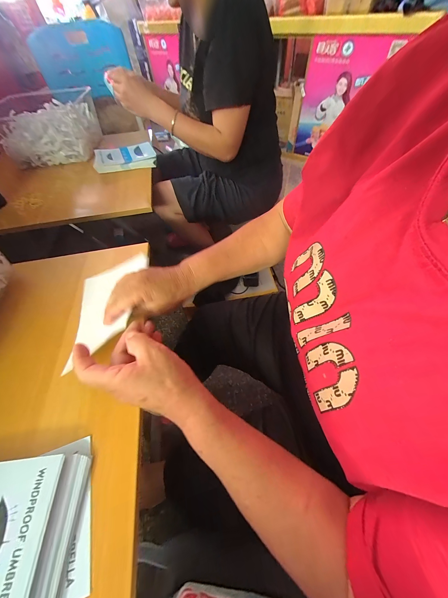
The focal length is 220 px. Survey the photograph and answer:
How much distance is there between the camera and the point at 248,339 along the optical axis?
0.45m

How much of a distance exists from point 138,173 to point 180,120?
0.25 metres

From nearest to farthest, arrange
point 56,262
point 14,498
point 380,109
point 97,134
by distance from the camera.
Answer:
point 380,109 < point 14,498 < point 56,262 < point 97,134

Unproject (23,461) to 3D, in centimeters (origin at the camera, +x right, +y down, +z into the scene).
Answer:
(-20.5, 16.5, 22.5)

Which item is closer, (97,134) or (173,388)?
(173,388)

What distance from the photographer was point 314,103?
1.73 meters

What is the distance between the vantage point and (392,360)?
12.7cm

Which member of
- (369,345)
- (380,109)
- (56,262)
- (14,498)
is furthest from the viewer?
(56,262)

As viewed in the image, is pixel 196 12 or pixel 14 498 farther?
pixel 196 12

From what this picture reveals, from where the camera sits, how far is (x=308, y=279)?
21.3 centimetres

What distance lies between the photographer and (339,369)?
160mm

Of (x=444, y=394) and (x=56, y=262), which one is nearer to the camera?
(x=444, y=394)

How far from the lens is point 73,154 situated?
730 mm

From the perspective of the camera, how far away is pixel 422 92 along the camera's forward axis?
151mm

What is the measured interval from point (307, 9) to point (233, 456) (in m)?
2.63

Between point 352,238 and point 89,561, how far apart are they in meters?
0.36

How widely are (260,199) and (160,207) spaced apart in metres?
0.41

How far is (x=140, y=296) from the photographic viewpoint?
263mm

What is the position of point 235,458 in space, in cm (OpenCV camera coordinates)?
(0.9, 13.1, 18.2)

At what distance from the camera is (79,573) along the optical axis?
189 mm

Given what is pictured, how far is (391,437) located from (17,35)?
1562 millimetres

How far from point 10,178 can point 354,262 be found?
4.017ft

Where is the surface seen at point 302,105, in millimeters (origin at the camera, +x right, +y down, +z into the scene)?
(639, -1566, 1781)
